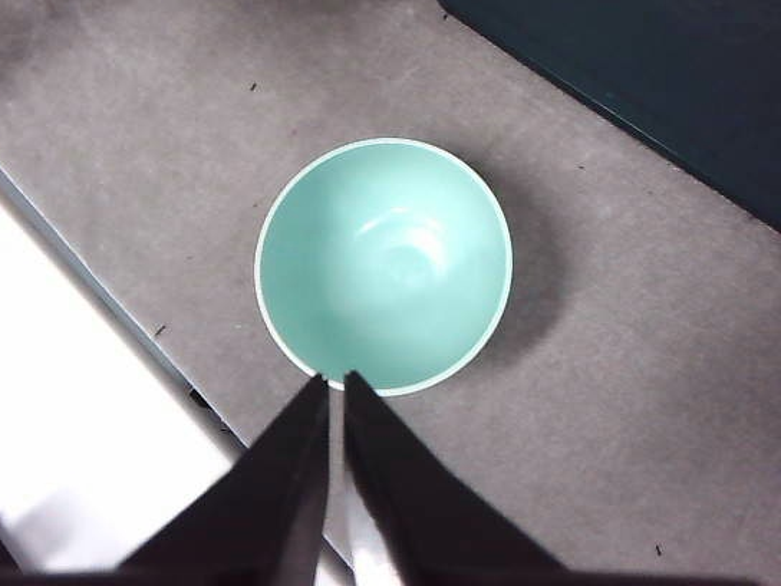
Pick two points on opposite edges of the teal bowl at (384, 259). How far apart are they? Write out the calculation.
True size: about 11.6 cm
Opposite edges: (257, 245), (509, 285)
Size in the image = sqrt((509 - 257)^2 + (285 - 245)^2) = 255 px
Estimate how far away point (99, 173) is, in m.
0.42
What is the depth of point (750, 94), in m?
0.32
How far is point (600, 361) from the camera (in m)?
0.31
